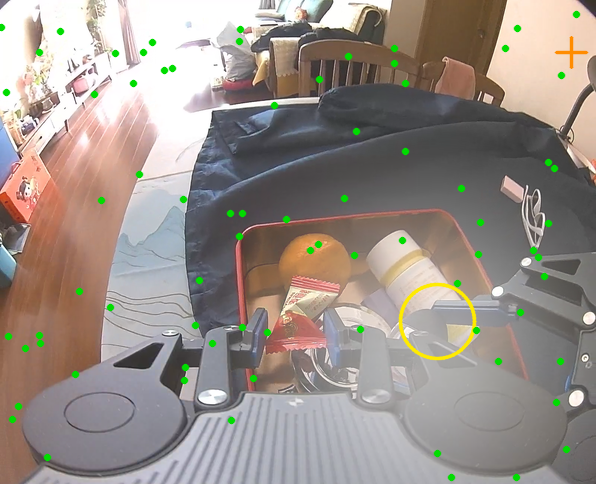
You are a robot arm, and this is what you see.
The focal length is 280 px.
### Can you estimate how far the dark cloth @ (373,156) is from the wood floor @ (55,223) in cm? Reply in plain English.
The straight-line distance between the wood floor @ (55,223) and the dark cloth @ (373,156) is 185 cm.

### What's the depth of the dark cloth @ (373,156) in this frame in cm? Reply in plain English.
Relative to the camera, the dark cloth @ (373,156) sits at a depth of 30 cm.

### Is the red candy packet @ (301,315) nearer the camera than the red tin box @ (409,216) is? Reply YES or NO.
YES

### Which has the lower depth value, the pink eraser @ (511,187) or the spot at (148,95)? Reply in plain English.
In the comparison between the pink eraser @ (511,187) and the spot at (148,95), the closer to the camera is the pink eraser @ (511,187).

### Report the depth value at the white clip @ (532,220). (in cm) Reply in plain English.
From the lens, the white clip @ (532,220) is about 30 cm away.

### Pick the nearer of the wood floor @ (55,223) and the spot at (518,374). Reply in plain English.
Checking the wood floor @ (55,223) against the spot at (518,374), the one with less depth is the spot at (518,374).

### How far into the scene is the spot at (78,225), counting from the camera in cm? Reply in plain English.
The spot at (78,225) sits 127 cm from the camera.

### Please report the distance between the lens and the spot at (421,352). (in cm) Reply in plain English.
The spot at (421,352) lies at roughly 8 cm from the camera.

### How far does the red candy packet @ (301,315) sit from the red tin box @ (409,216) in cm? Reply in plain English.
The direct distance between the red tin box @ (409,216) and the red candy packet @ (301,315) works out to 13 cm.

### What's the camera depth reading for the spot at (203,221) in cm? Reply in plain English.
The distance between the lens and the spot at (203,221) is 27 cm.

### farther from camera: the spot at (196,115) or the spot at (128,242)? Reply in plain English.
Measured from the camera, the farther of the spot at (196,115) and the spot at (128,242) is the spot at (196,115).

